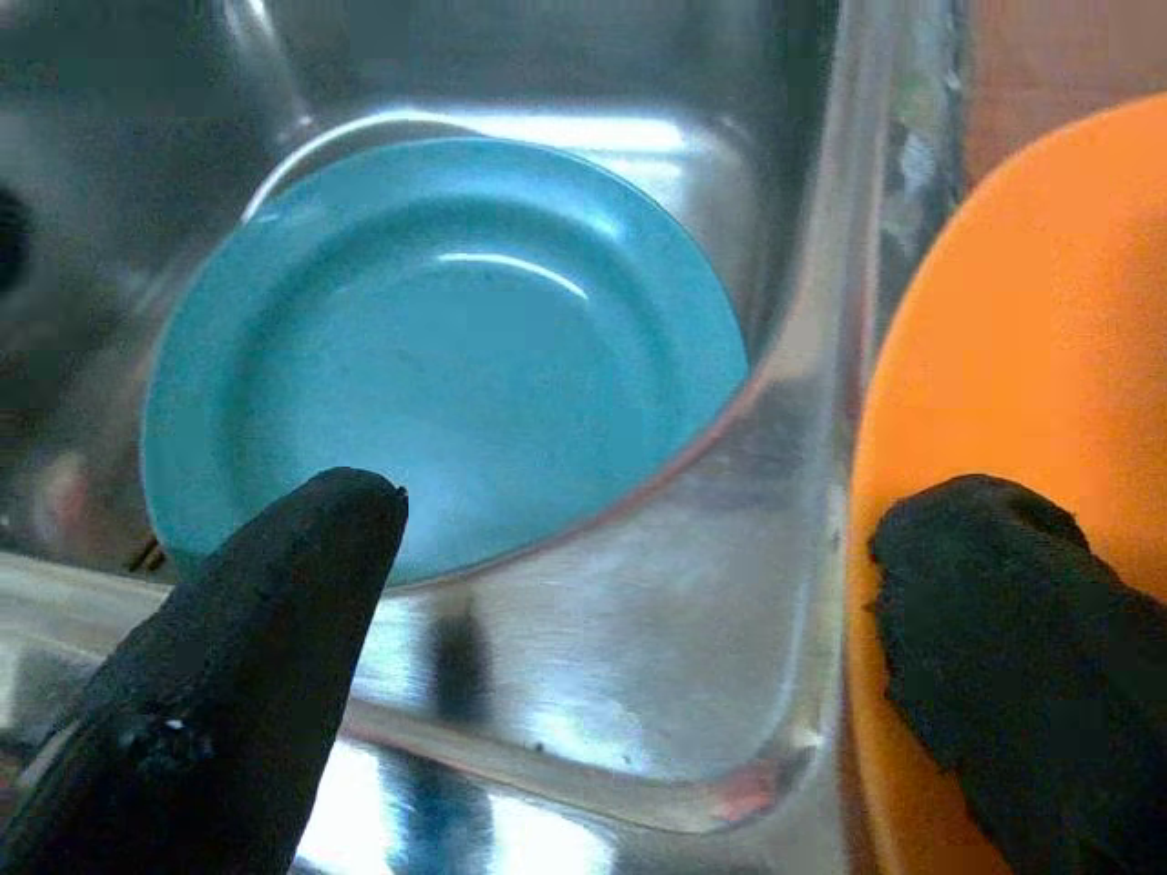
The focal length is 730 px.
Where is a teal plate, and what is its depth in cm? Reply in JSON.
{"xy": [447, 345], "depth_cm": 30.1}
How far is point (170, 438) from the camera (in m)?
0.27
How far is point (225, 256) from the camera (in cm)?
29.9
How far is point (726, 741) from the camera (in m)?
0.10
